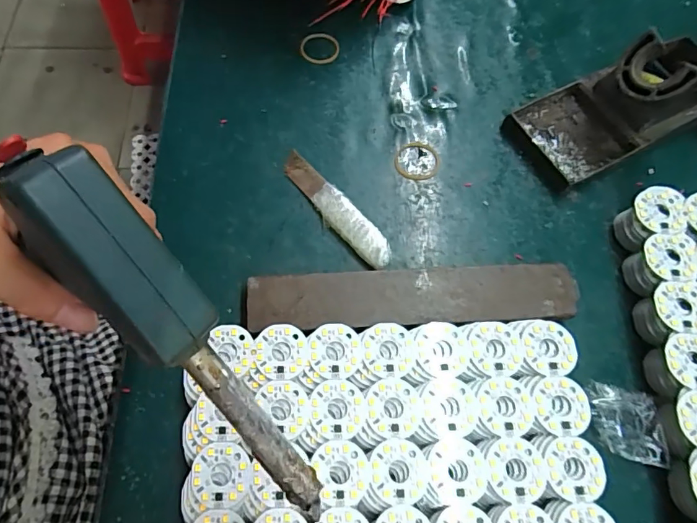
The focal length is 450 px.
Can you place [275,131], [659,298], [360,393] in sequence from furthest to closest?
[275,131], [659,298], [360,393]

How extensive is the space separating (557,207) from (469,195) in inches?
2.38

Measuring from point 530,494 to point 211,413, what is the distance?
6.76 inches

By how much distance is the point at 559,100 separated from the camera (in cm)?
35.1

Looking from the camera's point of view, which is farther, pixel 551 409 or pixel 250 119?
pixel 250 119

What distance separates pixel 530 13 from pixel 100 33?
120.5cm

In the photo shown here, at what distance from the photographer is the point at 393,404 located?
0.851 feet

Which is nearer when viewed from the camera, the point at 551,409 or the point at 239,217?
the point at 551,409

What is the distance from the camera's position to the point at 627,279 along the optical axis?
31.4 centimetres

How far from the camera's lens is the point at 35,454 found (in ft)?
0.942

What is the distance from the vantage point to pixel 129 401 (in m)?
0.264

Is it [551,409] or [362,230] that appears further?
[362,230]

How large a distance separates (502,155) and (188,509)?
0.302 meters

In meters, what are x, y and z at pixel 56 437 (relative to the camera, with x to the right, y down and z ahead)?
(-0.199, 0.119, 0.297)

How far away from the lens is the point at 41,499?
279mm

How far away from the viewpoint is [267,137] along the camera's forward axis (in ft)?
1.070

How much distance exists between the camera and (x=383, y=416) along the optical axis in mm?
257

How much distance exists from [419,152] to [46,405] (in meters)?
0.321

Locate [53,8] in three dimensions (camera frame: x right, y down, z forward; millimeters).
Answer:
(-823, -704, 1134)

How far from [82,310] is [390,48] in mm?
301

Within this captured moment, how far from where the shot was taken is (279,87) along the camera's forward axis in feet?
1.107

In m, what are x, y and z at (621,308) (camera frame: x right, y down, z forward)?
(0.172, 0.028, 0.311)

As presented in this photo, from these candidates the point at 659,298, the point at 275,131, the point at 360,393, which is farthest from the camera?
the point at 275,131
